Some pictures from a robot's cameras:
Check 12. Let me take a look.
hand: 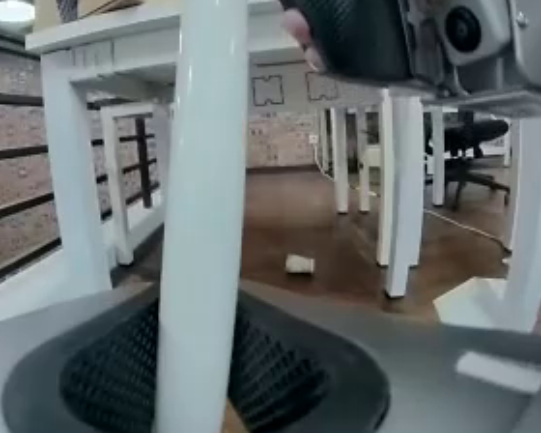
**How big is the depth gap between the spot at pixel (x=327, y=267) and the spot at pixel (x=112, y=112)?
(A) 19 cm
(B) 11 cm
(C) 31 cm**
(C) 31 cm

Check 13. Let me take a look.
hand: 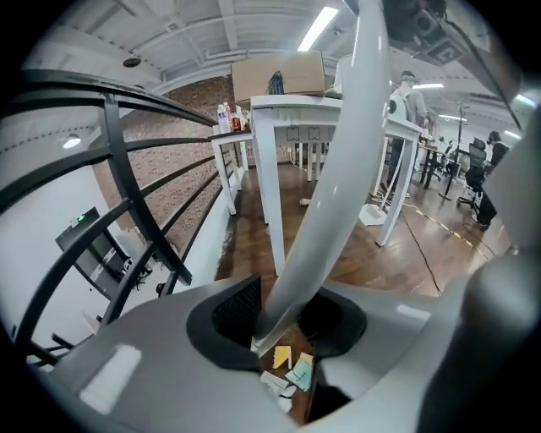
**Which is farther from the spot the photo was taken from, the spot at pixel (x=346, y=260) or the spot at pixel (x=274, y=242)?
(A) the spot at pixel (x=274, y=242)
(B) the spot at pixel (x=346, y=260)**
(B) the spot at pixel (x=346, y=260)

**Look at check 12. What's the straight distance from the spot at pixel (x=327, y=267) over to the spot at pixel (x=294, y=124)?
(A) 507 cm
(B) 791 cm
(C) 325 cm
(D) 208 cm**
(D) 208 cm

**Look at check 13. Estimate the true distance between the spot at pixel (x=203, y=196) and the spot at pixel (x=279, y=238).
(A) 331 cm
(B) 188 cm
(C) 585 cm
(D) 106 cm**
(A) 331 cm

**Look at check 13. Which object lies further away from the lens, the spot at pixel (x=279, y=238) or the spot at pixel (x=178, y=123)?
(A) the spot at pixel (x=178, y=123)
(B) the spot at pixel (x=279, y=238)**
(A) the spot at pixel (x=178, y=123)

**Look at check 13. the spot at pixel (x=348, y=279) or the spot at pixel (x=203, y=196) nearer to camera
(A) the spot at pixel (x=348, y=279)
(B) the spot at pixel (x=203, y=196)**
(A) the spot at pixel (x=348, y=279)

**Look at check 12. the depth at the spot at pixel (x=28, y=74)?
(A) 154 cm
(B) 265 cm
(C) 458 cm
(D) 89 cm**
(B) 265 cm

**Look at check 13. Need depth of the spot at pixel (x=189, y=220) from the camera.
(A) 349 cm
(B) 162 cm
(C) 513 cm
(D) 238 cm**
(A) 349 cm

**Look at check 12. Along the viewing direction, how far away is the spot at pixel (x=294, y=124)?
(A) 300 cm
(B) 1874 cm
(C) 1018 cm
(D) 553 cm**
(A) 300 cm

